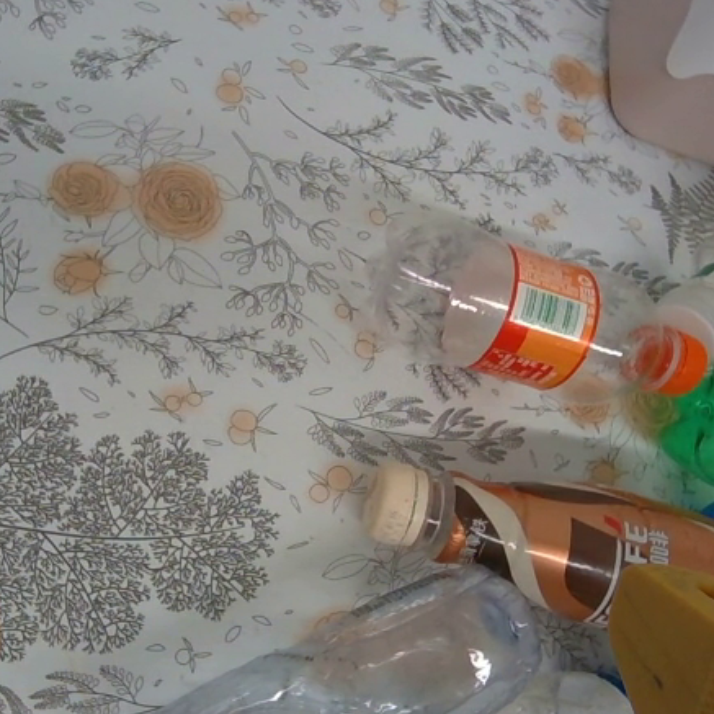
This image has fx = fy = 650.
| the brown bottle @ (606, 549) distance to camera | 24.2 centimeters |
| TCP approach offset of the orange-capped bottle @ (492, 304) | 17.5 centimeters |
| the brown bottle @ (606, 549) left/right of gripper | right |
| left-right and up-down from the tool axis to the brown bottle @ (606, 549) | right by 11.7 centimeters / down by 9.6 centimeters |
